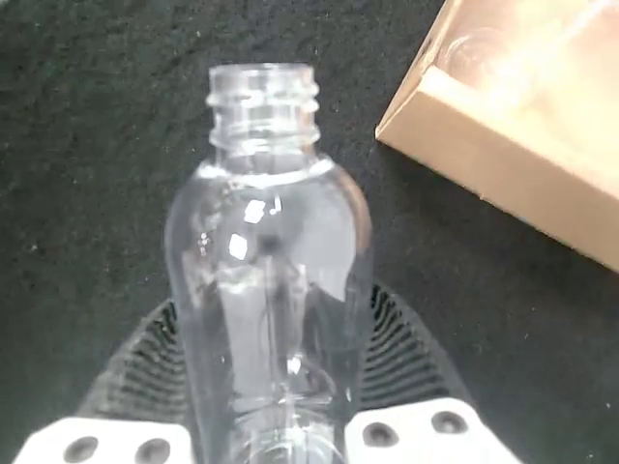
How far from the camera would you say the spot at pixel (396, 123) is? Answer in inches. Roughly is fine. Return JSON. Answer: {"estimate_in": 7}
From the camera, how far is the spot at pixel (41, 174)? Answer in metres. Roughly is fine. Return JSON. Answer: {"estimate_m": 0.17}
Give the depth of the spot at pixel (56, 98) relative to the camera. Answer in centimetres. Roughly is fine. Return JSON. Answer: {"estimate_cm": 17}
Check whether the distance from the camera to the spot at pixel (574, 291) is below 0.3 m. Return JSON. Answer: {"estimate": true}
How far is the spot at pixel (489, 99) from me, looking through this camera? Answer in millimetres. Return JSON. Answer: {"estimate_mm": 189}
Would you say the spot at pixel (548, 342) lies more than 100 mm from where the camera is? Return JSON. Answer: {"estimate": true}
